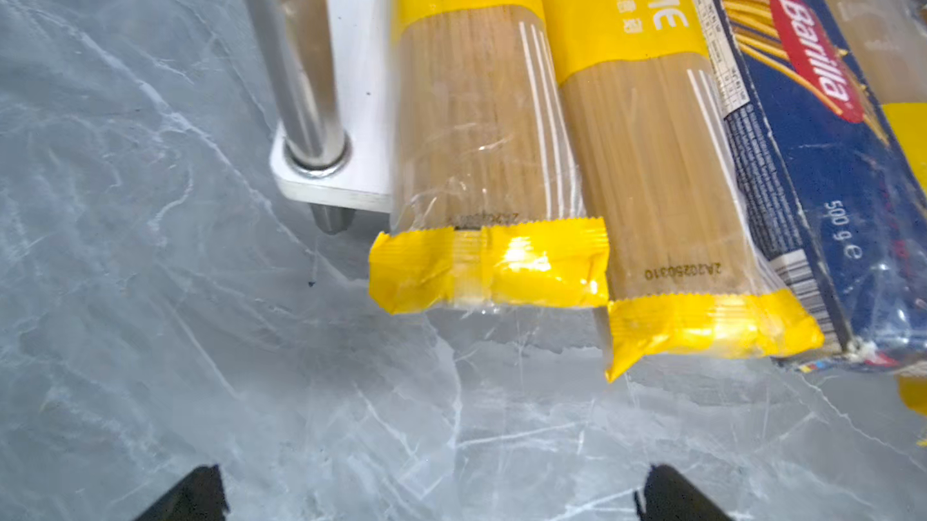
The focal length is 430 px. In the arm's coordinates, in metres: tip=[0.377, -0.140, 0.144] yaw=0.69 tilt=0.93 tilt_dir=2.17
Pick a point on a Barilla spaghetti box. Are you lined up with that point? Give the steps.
Barilla spaghetti box: at (842, 223)
Spot straight below the gripper: (400, 484)
Gap right in the image ~ 0.165 m
Gap up in the image ~ 0.084 m
Image right, in the arm's axes = (cos(yaw), sin(yaw)) = (cos(0.69), sin(0.69)) = (0.771, 0.637)
Image up, in the arm's axes = (-sin(yaw), cos(yaw)) = (-0.637, 0.771)
Move = gap right * image right + gap up * image up = 0.165 * (0.771, 0.637) + 0.084 * (-0.637, 0.771) = (0.074, 0.170) m
Goal = tip + move = (0.377, -0.140) + (0.074, 0.170) = (0.451, 0.030) m
Length of the move = sqrt(0.074**2 + 0.170**2) = 0.185 m
Lined up (within 0.02 m)? 0.185 >= 0.02, so no
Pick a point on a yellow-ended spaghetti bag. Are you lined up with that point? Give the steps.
Yellow-ended spaghetti bag: at (700, 298)
Spot straight below the gripper: (400, 484)
Gap right in the image ~ 0.101 m
Gap up in the image ~ 0.056 m
Image right, in the arm's axes = (cos(yaw), sin(yaw)) = (cos(0.69), sin(0.69)) = (0.771, 0.637)
Image up, in the arm's axes = (-sin(yaw), cos(yaw)) = (-0.637, 0.771)
Move = gap right * image right + gap up * image up = 0.101 * (0.771, 0.637) + 0.056 * (-0.637, 0.771) = (0.042, 0.108) m
Goal = tip + move = (0.377, -0.140) + (0.042, 0.108) = (0.419, -0.032) m
Length of the move = sqrt(0.042**2 + 0.108**2) = 0.116 m
Lined up (within 0.02 m)? 0.116 >= 0.02, so no
